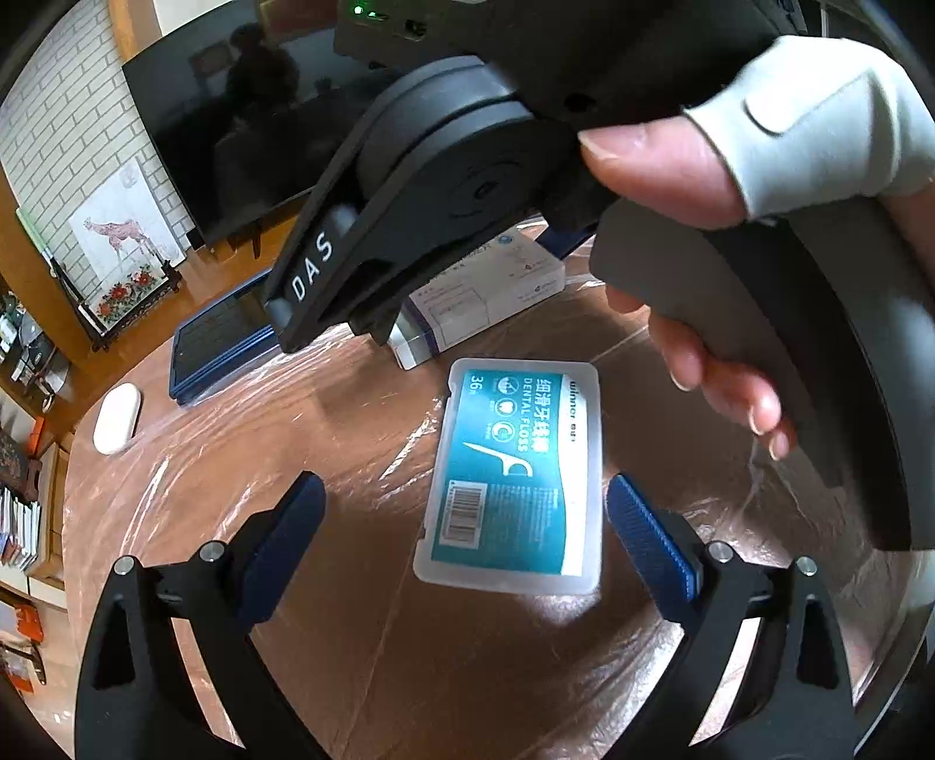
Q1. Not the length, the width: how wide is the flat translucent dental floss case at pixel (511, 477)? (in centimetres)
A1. Looks like 5.2 centimetres.

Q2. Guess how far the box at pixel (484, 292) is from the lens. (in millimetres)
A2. The depth is 166 millimetres.

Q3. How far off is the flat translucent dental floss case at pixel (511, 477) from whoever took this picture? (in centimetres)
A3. Around 10.5 centimetres.

